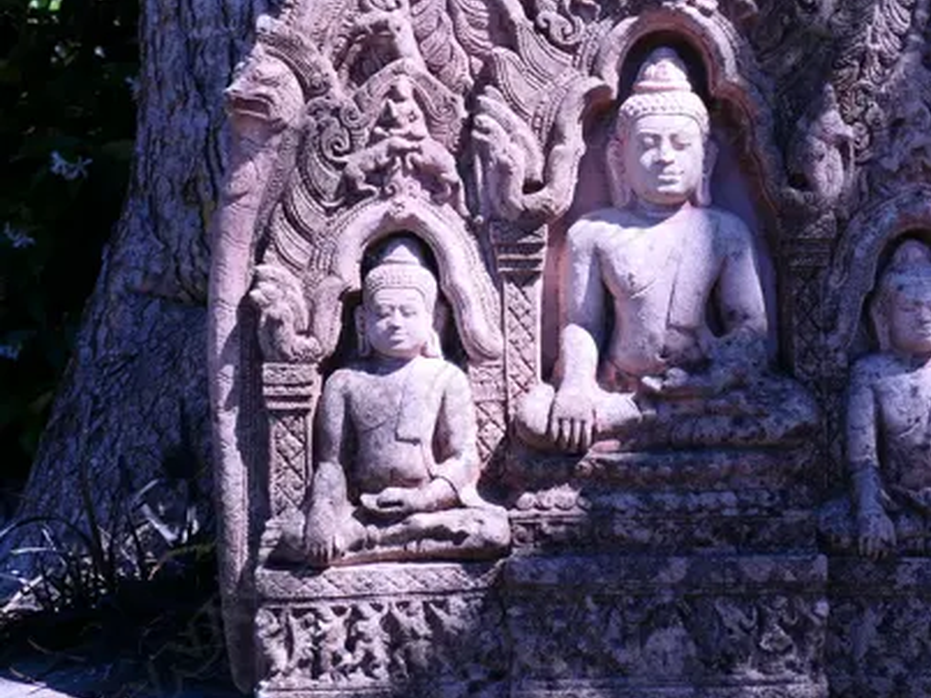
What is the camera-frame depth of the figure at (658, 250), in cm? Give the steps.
Opposite edges: (673, 50), (562, 450)
Actual size across the line of sight ~ 31.2 cm
Size in the image = sqrt((673 - 562)**2 + (450 - 50)**2) = 415 px
Focal length ~ 2050 px
Depth = focal length * actual size / size in the image = 2050 * 31.2 / 415 = 154.1 cm
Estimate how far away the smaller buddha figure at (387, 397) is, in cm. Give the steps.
Opposite edges: (393, 239), (393, 559)
Actual size across the line of sight ~ 24.0 cm
Size in the image = 559 - 239 = 320 px
Depth = focal length * actual size / size in the image = 2050 * 24.0 / 320 = 153.8 cm
